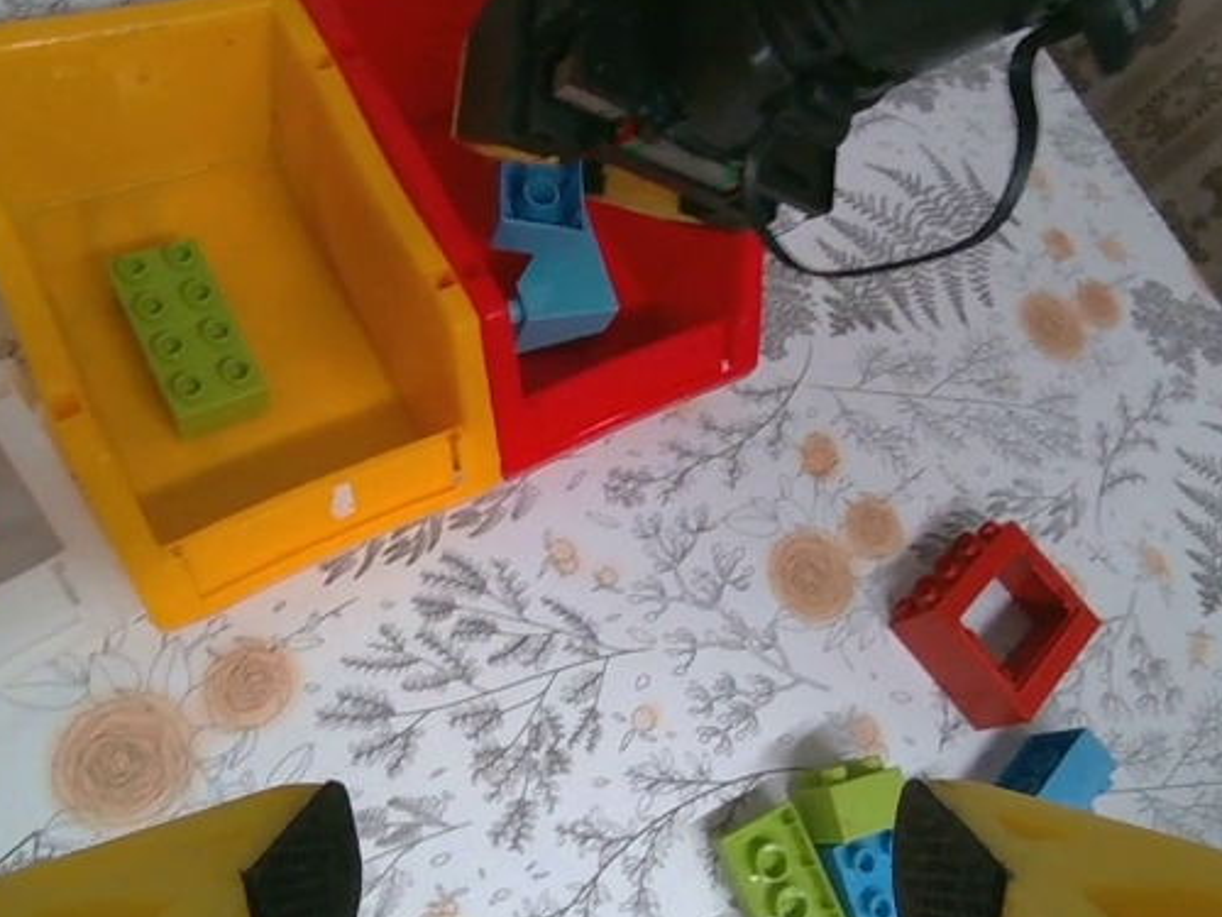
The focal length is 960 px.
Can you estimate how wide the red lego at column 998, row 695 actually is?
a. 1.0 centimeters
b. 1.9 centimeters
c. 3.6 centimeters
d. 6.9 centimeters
d
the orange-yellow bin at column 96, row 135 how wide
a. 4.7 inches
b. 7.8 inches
a
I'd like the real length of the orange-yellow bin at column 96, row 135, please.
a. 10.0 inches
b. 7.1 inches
b
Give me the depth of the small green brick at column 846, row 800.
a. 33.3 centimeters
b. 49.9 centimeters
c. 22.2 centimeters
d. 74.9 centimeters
a
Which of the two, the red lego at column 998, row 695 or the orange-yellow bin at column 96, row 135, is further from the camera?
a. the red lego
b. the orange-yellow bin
a
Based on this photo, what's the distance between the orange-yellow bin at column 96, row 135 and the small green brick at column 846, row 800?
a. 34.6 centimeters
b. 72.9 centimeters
a
